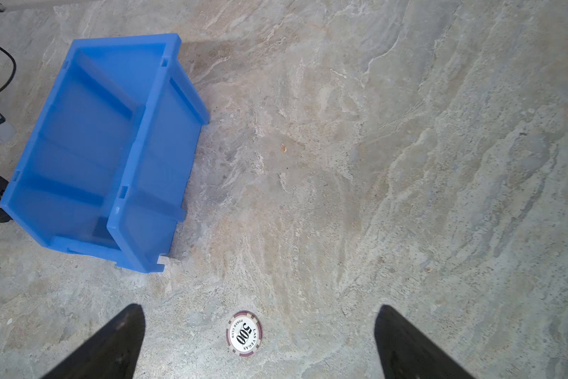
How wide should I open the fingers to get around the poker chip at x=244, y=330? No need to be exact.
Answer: 4 cm wide.
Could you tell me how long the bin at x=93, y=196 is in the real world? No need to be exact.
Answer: Maybe 26 cm.
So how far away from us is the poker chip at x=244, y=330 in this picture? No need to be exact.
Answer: About 26 cm.
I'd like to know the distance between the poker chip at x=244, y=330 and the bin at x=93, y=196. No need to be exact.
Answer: Around 27 cm.
